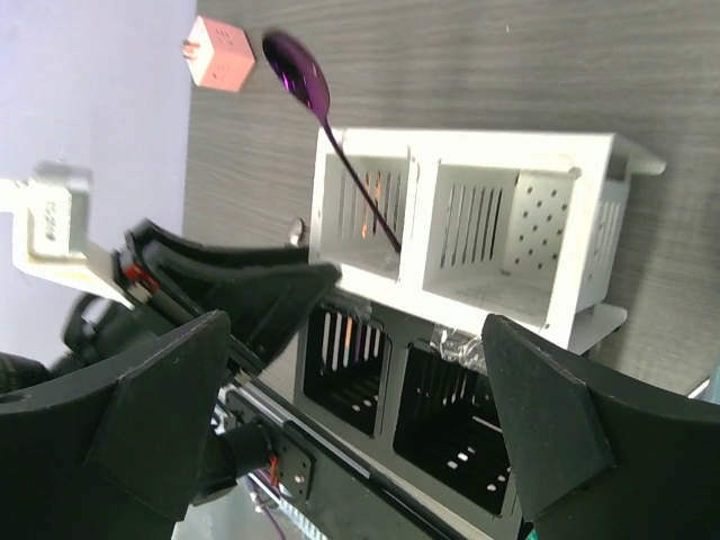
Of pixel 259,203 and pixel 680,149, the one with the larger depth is pixel 259,203.
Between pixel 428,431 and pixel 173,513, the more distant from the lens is pixel 428,431.
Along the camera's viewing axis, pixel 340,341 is 34.7 centimeters out.
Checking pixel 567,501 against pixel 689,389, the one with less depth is pixel 567,501.
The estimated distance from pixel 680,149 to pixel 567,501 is 27.3 centimeters.
